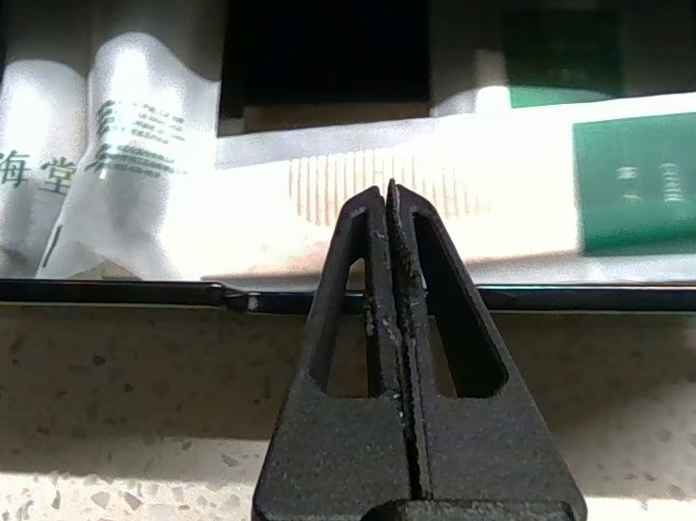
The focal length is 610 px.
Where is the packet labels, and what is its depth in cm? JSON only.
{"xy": [654, 179], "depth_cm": 12.0}
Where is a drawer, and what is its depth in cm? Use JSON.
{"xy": [325, 16], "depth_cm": 16.0}
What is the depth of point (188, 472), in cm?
15.6
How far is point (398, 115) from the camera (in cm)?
15.6
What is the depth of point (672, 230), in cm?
11.8
